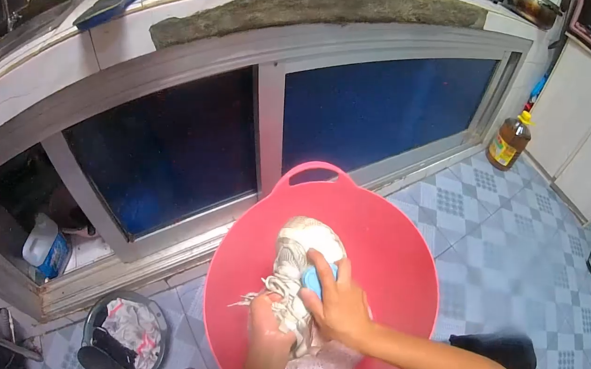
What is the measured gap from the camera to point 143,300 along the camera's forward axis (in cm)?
68.3

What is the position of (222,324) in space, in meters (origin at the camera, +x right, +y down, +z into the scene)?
(-0.120, 0.224, 0.415)

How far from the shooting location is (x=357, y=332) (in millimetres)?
344

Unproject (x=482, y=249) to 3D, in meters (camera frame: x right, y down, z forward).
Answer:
(0.726, 0.243, 0.928)

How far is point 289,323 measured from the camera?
14.70 inches

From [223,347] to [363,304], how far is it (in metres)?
0.229

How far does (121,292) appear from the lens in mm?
673

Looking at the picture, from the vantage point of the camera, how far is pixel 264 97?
521mm

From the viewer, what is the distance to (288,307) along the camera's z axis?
392 millimetres

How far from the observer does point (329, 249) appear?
43.2cm

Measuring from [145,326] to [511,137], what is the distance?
5.498 ft

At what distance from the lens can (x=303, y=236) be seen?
41.7 centimetres

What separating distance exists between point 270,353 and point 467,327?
746 mm

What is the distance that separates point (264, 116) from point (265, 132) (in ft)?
0.122

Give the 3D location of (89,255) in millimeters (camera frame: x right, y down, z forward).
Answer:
(-693, 223, 761)

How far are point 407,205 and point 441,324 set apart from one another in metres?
0.462

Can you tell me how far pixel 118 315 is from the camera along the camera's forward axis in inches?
24.57
